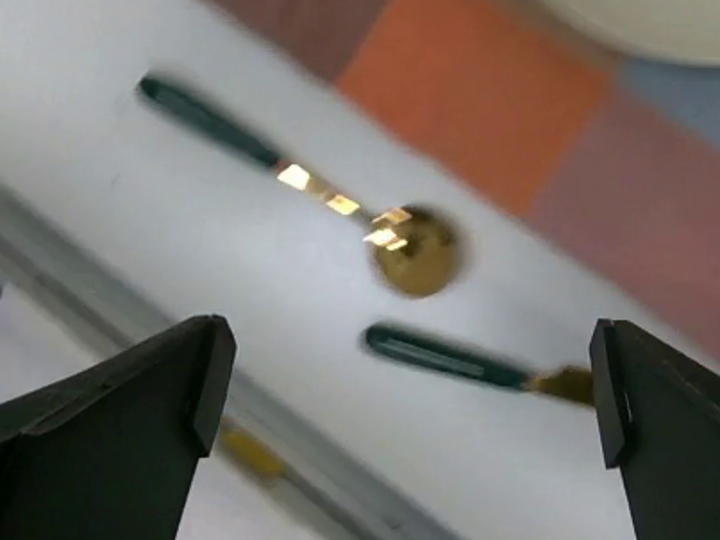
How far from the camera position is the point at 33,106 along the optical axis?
1.345 ft

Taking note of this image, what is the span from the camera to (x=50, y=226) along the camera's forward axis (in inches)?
16.66

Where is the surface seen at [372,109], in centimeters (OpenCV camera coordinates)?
(0.6, -7.3, 32.0)

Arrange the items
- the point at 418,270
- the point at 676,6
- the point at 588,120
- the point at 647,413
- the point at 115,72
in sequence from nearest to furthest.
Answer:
the point at 647,413, the point at 676,6, the point at 588,120, the point at 418,270, the point at 115,72

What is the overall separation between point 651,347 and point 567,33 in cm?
19.5

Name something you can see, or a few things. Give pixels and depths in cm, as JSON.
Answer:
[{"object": "spoon", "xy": [322, 197], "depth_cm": 34.3}]

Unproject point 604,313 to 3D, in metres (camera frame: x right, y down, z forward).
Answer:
(0.106, 0.019, 0.296)

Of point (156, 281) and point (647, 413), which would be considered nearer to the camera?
point (647, 413)

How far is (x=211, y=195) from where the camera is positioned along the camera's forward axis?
37.0cm

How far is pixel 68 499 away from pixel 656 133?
24.8 centimetres

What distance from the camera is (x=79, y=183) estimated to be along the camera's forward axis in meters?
0.407

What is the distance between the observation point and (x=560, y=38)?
0.278 meters

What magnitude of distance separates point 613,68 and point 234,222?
200 mm

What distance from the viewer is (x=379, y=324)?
0.343 meters

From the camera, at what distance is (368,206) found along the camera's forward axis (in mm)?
334

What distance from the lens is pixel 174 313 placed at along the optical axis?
0.396m

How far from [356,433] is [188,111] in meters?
0.182

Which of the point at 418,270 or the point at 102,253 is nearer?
the point at 418,270
